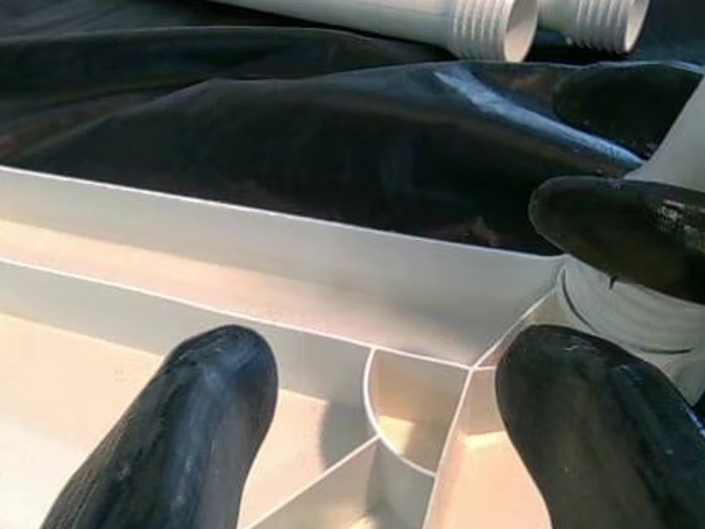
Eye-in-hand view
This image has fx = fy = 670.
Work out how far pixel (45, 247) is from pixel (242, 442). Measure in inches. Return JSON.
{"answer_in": 8.8}

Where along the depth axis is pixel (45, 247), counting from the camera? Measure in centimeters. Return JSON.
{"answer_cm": 27.5}

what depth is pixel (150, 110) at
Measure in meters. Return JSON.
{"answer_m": 0.326}

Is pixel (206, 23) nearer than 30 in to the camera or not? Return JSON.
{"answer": true}

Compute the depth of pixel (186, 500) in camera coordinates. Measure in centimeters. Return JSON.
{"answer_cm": 6.3}

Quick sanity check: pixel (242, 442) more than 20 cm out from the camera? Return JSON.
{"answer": false}

